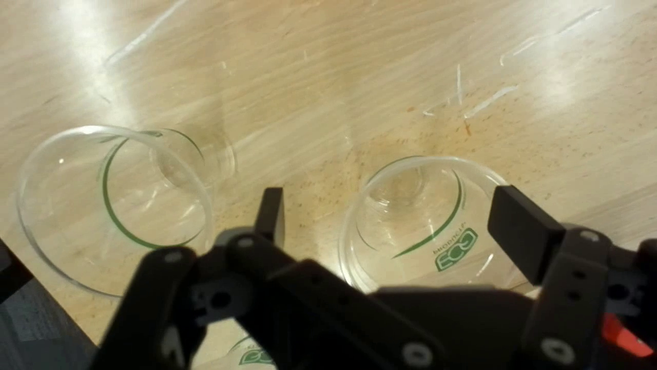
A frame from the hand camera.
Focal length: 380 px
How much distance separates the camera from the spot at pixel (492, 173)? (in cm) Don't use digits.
thirty centimetres
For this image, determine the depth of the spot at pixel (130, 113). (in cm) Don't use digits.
twenty-nine centimetres
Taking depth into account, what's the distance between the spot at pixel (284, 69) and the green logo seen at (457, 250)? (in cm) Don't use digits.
twenty centimetres
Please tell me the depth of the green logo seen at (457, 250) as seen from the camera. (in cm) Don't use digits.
thirty-two centimetres
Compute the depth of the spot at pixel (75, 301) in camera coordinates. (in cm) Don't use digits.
thirty-four centimetres
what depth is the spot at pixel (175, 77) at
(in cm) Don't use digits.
twenty-eight centimetres
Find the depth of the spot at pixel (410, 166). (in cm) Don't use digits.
thirty centimetres
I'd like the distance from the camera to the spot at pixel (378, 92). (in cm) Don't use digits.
twenty-eight centimetres
